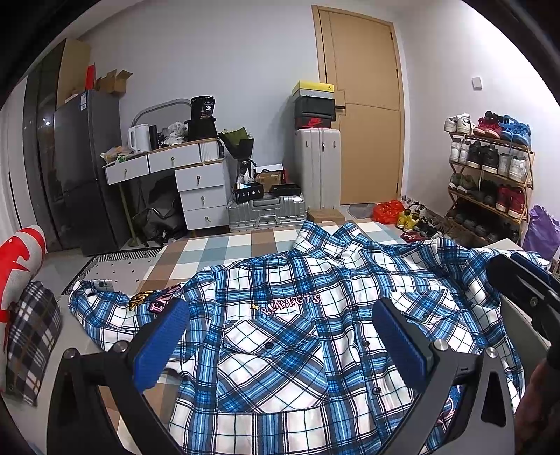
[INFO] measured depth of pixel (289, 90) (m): 1.56
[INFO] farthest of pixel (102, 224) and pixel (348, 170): pixel (348, 170)
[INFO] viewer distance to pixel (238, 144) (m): 1.47
